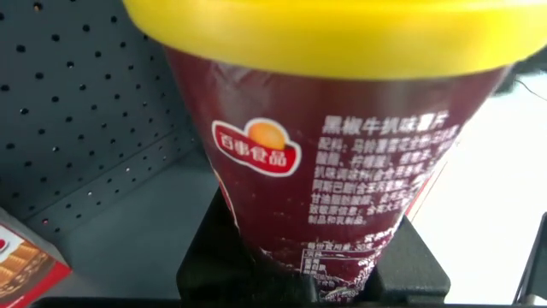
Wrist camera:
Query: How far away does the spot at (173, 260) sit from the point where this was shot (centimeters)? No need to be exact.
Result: Depth: 32 cm.
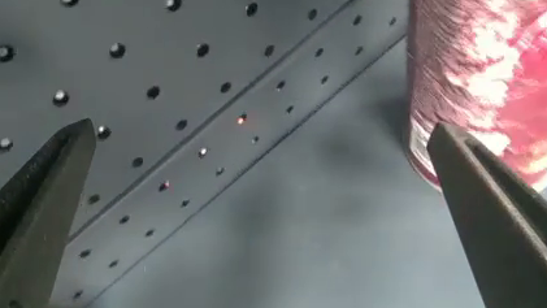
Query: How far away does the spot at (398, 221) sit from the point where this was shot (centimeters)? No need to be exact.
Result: Depth: 20 cm.
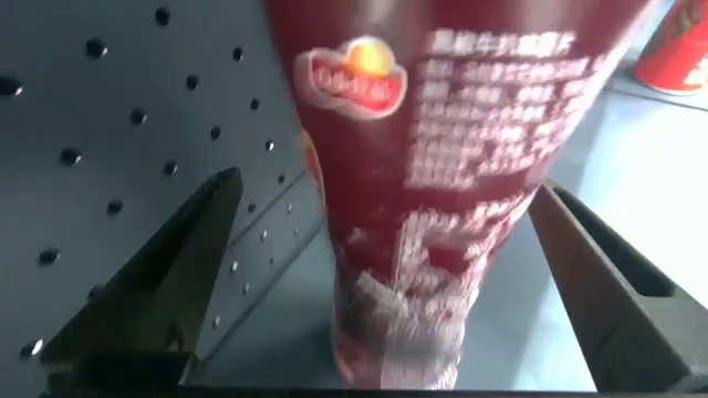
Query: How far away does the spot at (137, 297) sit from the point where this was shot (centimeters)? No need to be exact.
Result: Depth: 7 cm.
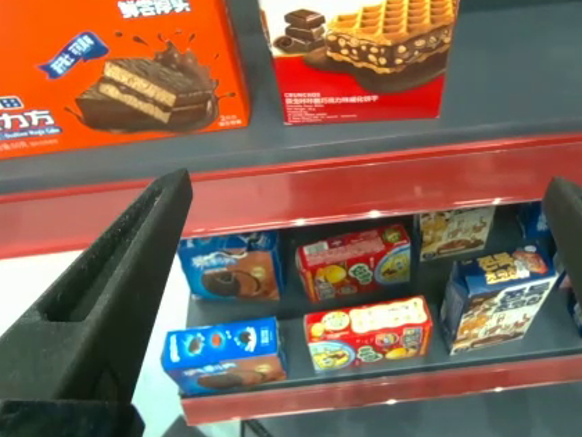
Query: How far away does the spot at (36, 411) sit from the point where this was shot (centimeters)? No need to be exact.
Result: Depth: 7 cm.
